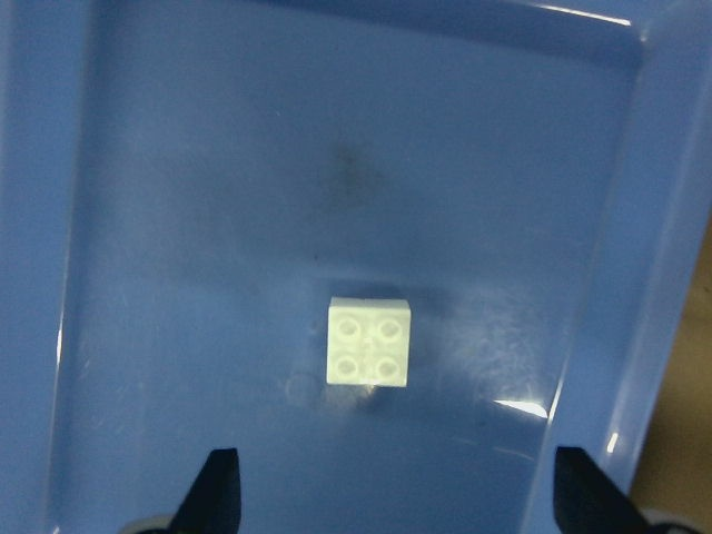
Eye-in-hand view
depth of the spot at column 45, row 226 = 22.0 cm.
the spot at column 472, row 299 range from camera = 23.5 cm.
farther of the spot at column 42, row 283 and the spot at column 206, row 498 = The spot at column 42, row 283.
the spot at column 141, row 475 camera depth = 24.4 cm.
